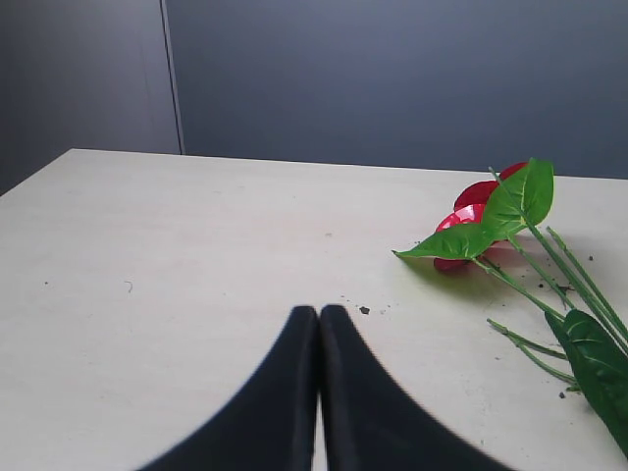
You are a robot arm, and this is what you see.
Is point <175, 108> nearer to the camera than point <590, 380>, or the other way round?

Point <590, 380> is the nearer one.

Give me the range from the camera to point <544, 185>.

I'd estimate 43.5 cm.

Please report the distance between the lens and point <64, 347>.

Roughly 37.6 cm from the viewpoint.

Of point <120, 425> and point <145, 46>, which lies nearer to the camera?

Point <120, 425>, it seems.

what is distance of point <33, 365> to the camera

36.0 cm or so.

